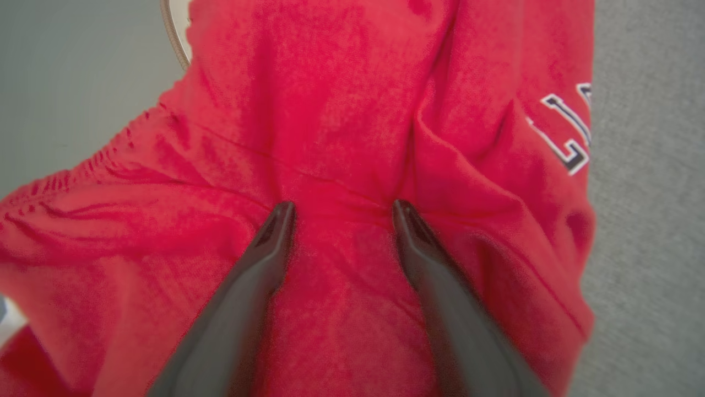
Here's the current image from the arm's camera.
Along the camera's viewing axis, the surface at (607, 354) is 71 mm out.
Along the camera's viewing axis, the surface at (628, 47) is 93 mm out.
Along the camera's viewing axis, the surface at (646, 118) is 85 mm out.
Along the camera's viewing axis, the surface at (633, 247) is 76 mm out.
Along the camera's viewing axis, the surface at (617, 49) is 93 mm out.
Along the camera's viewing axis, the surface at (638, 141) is 83 mm out.
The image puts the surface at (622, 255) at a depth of 76 mm.
